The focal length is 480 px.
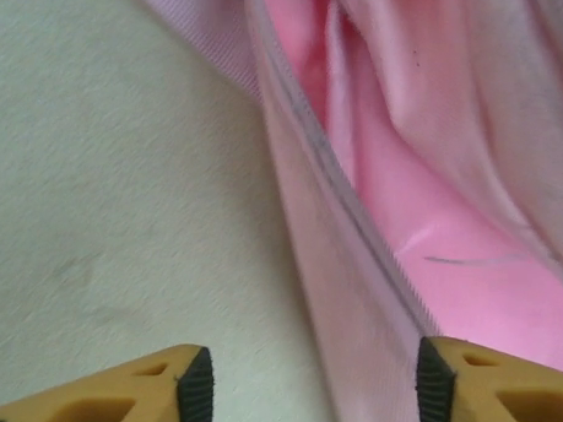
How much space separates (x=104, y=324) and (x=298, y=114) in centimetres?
7.1

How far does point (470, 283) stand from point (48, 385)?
0.390 ft

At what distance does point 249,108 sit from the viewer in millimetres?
146

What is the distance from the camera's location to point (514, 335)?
148 mm

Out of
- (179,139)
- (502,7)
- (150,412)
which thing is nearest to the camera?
(150,412)

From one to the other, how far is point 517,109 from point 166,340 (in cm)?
10.7

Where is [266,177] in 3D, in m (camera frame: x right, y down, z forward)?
(-0.004, -0.010, 0.147)

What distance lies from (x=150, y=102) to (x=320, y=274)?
0.219 ft

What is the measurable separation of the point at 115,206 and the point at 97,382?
0.057 metres

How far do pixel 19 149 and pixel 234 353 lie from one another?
7.8cm

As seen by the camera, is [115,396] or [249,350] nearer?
[115,396]

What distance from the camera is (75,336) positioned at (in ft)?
0.392

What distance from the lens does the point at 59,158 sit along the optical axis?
0.394 ft

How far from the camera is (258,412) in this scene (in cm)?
14.1

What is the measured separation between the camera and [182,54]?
13.7 centimetres

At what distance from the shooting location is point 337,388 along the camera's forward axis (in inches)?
5.69

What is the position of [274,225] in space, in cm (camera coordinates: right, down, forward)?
(-0.2, 0.4, 14.7)

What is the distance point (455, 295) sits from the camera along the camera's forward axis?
14.7cm

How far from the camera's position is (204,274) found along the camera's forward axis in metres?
0.136

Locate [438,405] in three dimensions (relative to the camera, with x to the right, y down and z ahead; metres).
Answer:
(0.028, 0.034, 0.084)

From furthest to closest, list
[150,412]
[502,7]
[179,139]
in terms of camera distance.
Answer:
[179,139] → [502,7] → [150,412]

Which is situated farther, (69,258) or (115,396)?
(69,258)
